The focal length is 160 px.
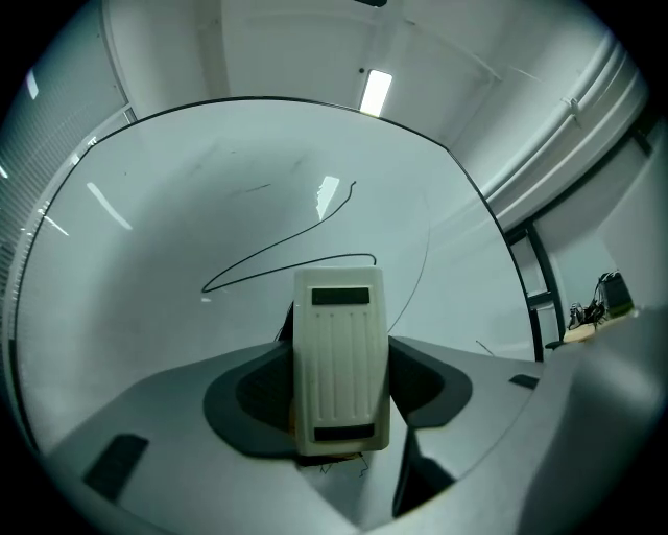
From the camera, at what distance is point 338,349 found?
0.075m

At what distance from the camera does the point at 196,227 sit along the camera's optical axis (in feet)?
0.376

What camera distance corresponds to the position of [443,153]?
1.330 ft

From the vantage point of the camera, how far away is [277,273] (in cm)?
12.1

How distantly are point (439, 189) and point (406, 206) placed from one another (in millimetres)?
140

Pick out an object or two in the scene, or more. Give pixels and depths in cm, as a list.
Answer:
- eraser (337, 355): 7.4 cm

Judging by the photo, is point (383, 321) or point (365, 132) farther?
point (365, 132)

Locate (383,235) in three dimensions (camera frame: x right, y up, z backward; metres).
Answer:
(0.052, 0.031, -0.168)

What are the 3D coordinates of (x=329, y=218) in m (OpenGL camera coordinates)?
(-0.007, 0.046, -0.157)

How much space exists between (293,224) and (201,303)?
103 mm

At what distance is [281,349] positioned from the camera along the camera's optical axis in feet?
0.229

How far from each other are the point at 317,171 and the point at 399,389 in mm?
223

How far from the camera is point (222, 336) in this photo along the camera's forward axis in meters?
0.092

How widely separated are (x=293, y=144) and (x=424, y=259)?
24.1 cm

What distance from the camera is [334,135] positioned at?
239 millimetres

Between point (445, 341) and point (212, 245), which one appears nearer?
point (212, 245)

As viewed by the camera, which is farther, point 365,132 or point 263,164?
point 365,132

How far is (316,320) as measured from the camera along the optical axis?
0.080 m
